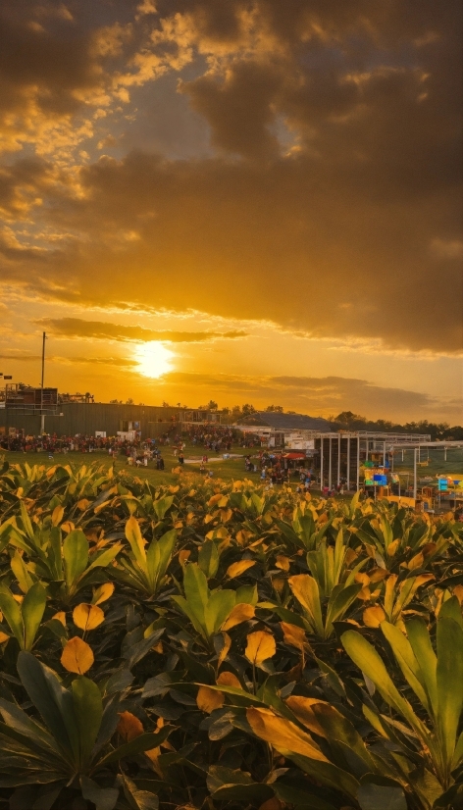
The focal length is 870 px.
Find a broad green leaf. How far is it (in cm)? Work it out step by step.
Location: (50, 701)
Edge pixels: (24, 652), (77, 754)
Apparent span = √((77 - 24)² + (754 - 652)²) = 115 px
Physical span ≈ 18.7 cm
Distance from the camera = focal length · physical span / apparent span = 870 · 18.7 / 115 = 141.5 cm
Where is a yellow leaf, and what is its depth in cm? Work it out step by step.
Location: (282, 734)
Edge pixels: (246, 712), (328, 760)
Apparent span = √((328 - 246)² + (760 - 712)²) = 95 px
Physical span ≈ 15.2 cm
Distance from the camera = focal length · physical span / apparent span = 870 · 15.2 / 95 = 139.2 cm
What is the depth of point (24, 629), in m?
1.461
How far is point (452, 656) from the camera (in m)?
1.402
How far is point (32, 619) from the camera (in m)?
1.459
